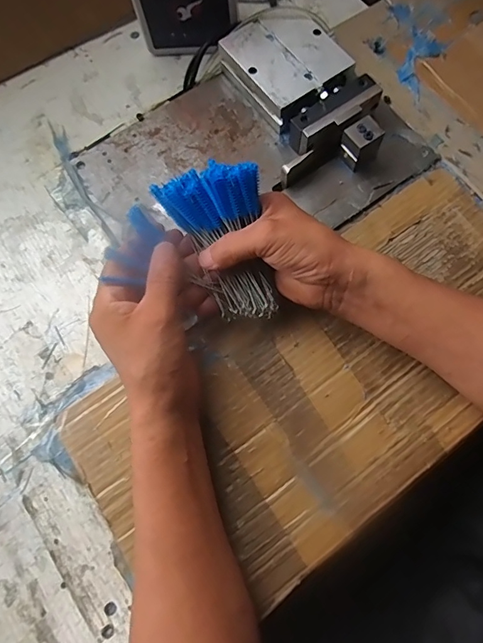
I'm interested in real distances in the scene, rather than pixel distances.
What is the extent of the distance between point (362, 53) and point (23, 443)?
0.534 m

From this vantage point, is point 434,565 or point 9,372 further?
point 434,565

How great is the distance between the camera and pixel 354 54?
18.41 inches

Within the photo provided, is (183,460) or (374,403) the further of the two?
(374,403)

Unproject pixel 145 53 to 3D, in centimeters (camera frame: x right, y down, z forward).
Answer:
(-11.5, -32.3, 49.1)

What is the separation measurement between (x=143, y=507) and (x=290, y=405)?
141 millimetres

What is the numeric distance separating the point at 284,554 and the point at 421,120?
1.432 ft

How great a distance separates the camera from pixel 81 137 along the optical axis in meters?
0.464

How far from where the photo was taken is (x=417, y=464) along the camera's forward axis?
1.207ft

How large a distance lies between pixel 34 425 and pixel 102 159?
0.270 m

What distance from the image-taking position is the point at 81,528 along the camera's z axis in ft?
1.228

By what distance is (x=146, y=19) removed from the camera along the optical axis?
0.441m

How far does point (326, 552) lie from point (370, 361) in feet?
0.511

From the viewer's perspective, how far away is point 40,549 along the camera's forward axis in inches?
14.58

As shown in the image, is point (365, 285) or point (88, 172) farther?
point (88, 172)

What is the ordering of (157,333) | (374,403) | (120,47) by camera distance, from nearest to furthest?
1. (157,333)
2. (374,403)
3. (120,47)

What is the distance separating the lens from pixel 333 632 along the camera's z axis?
42.5cm

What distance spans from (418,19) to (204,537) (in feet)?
1.913

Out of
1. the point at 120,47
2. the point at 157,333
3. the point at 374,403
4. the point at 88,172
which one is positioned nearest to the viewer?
the point at 157,333

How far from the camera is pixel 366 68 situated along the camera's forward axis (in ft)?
1.524

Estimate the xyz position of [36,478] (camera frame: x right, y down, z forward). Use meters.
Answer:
(-0.173, 0.131, 0.384)

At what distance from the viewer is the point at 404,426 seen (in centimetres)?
37.5

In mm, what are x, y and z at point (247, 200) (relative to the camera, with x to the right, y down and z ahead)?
(5, -95, 327)
